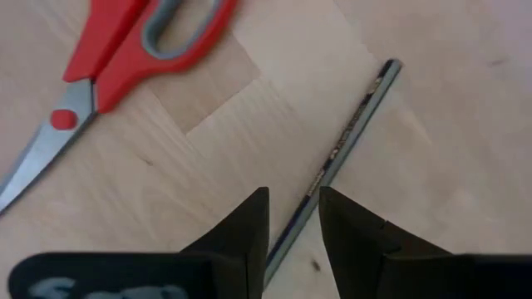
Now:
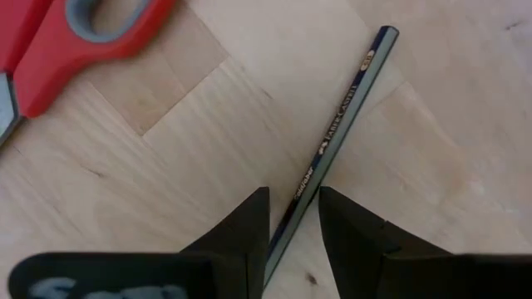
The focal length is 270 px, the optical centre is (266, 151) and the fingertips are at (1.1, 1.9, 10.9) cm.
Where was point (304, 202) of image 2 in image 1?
[316, 198]
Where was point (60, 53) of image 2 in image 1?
[132, 65]
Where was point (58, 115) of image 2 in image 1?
[122, 113]
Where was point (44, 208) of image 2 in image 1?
[103, 188]
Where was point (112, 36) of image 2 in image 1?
[171, 55]
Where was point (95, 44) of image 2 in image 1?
[158, 60]
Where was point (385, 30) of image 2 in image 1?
[390, 62]
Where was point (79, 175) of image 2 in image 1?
[133, 162]
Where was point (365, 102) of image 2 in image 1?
[371, 119]
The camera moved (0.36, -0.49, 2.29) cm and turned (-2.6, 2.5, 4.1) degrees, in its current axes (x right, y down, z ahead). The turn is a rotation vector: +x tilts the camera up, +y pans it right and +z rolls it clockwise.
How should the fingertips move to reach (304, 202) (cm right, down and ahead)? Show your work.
In image 1: (316, 198)
Lens distortion: small
With the camera's turn undone = (316, 198) rotated by (2.6, -2.5, -4.1) degrees = (306, 182)
Disparity in y = 182 - 202 = -20 px
Pixels from centre = 182 - 151 = 31 px
Depth = (focal length * move down - pixels from centre * move ahead) / disparity = (270 * (-0.49) - 31 * 2.29) / (-20) = (-132.3 - 70.99) / (-20) = -203.29 / (-20) = 10.2 cm
Right of the camera = (x - centre x) * depth / focal length = (304 - 266) * 10.2 / 270 = 1.4 cm
Down from the camera = (y - centre y) * depth / focal length = (202 - 151) * 10.2 / 270 = 1.9 cm
Offset = (right, down, depth) - fingertips = (1.4, 1.9, 10.2) - (1.1, 1.9, 10.9) = (0.3, 0.0, -0.7) cm
Would the fingertips close on that exact spot? yes
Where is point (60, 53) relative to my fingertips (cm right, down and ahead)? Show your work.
In image 1: (132, 65)
Lens distortion: small
With the camera's turn undone = (132, 65) rotated by (2.6, -2.5, -4.1) degrees = (108, 60)
Disparity in x = 108 - 60 = 48 px
Pixels from centre = 108 - 266 = -158 px
Depth = (focal length * move right - pixels from centre * move ahead) / disparity = (270 * 0.36 - (-158) * 2.29) / 48 = (97.2 - (-361.82)) / 48 = 459.02 / 48 = 9.6 cm
Right of the camera = (x - centre x) * depth / focal length = (60 - 266) * 9.6 / 270 = -7.3 cm
Down from the camera = (y - centre y) * depth / focal length = (53 - 151) * 9.6 / 270 = -3.5 cm
Offset = (right, down, depth) - fingertips = (-7.3, -3.5, 9.6) - (1.1, 1.9, 10.9) = (-8.4, -5.4, -1.3) cm
Would the fingertips close on that exact spot? no
